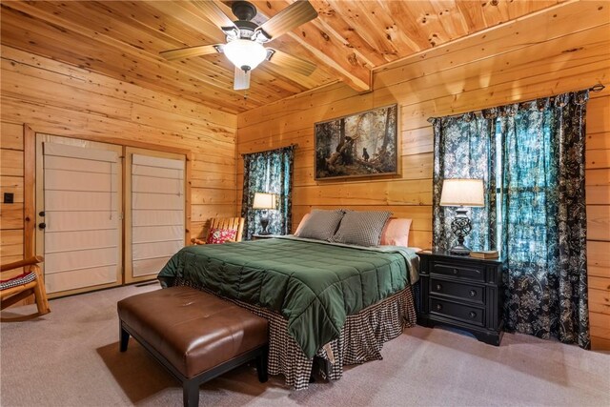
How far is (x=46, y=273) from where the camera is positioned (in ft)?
11.3

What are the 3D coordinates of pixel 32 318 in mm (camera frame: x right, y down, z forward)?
(-2601, 1102, 2859)

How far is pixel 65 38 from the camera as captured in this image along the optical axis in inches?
121

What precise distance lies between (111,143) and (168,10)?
83.4 inches

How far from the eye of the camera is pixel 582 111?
7.52 feet

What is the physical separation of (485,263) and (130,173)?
4309mm

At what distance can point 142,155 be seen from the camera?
13.9 ft

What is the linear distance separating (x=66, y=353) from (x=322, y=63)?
3.26m

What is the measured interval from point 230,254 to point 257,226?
2347 mm

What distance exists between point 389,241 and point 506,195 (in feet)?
3.68

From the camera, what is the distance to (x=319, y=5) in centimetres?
254

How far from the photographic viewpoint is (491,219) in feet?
8.78

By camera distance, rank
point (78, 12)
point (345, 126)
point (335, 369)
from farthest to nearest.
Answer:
point (345, 126) > point (78, 12) > point (335, 369)

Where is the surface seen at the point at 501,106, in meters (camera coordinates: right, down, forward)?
(1.74, -0.86, 2.65)

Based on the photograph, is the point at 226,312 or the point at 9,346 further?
the point at 9,346

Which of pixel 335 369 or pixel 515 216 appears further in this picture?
pixel 515 216

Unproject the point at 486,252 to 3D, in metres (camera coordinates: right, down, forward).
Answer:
(1.49, 0.40, 2.46)

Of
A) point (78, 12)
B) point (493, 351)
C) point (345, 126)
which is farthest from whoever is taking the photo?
point (345, 126)

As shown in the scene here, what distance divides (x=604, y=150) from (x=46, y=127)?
5423 mm

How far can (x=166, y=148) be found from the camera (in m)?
4.46

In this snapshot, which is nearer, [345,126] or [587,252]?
[587,252]

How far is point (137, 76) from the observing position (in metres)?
3.92

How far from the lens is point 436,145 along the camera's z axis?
3023 mm
